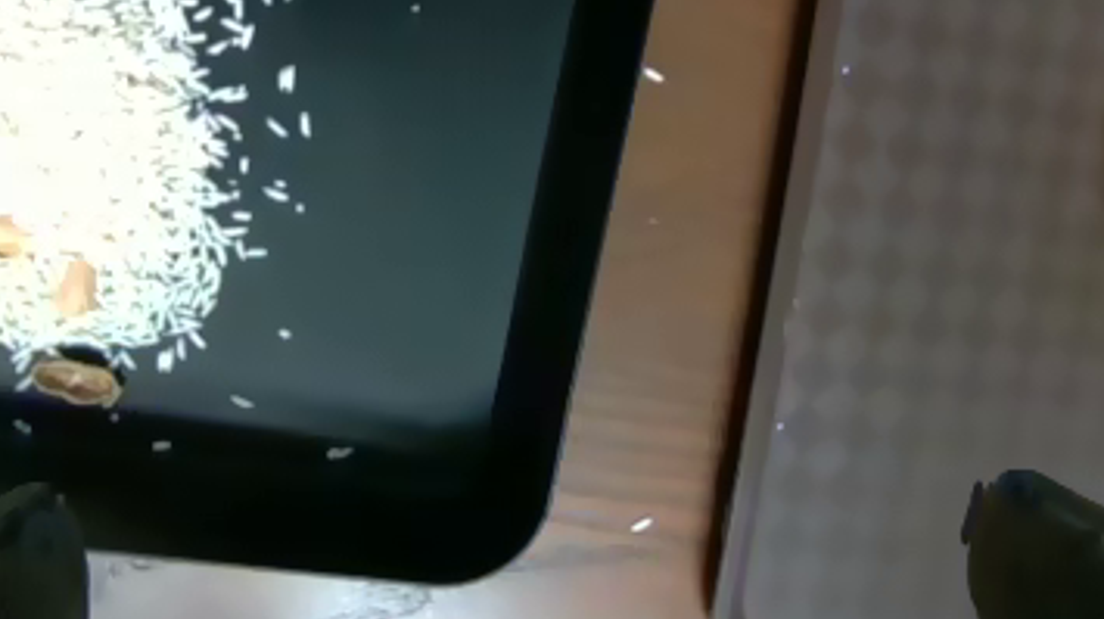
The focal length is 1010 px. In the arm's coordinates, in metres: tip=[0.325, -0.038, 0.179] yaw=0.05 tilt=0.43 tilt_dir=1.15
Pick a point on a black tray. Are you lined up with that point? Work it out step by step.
Black tray: pixel (449, 237)
Going straight down, the gripper lands at: (375, 247)
Gap right in the image ~ 0.020 m
Gap up in the image ~ 0.002 m
Image right, in the arm's axes = (cos(yaw), sin(yaw)) = (cos(0.05), sin(0.05)) = (0.999, 0.050)
Image up, in the arm's axes = (-sin(yaw), cos(yaw)) = (-0.050, 0.999)
Move = gap right * image right + gap up * image up = 0.020 * (0.999, 0.050) + 0.002 * (-0.050, 0.999) = (0.020, 0.003) m
New position = tip + move = (0.325, -0.038) + (0.020, 0.003) = (0.345, -0.035) m
Distance to move = sqrt(0.020**2 + 0.003**2) = 0.02022 m
Lined up (within 0.02 m)? 0.02022 >= 0.02, so no
